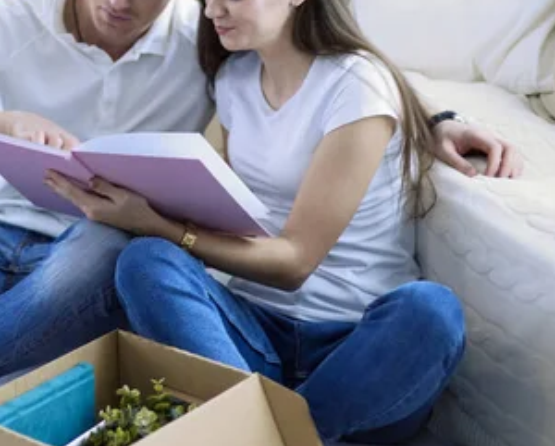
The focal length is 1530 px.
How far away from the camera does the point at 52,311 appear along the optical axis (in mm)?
1847

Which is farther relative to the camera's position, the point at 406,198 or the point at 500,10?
the point at 500,10

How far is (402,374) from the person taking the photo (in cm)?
174

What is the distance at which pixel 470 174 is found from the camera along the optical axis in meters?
1.92

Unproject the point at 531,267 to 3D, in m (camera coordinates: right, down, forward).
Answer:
(0.29, 0.05, 1.75)

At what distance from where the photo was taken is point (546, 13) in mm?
2380

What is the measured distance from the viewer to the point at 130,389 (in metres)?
1.70

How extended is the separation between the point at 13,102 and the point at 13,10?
0.41ft

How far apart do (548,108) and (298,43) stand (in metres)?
0.53

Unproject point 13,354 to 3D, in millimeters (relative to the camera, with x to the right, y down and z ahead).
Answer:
(-324, 161, 1870)

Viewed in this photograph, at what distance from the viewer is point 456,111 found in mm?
2220

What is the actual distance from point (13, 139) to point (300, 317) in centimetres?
42

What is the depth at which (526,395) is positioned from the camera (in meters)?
1.78

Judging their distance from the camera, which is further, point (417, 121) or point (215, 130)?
point (215, 130)

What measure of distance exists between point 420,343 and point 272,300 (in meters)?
0.24

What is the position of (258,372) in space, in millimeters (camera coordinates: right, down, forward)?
(-22, 166, 1696)

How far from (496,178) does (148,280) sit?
480 mm

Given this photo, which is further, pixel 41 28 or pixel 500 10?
pixel 500 10

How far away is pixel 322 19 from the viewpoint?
1884mm

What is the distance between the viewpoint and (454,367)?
1.76 metres

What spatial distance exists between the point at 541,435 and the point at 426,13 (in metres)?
0.89
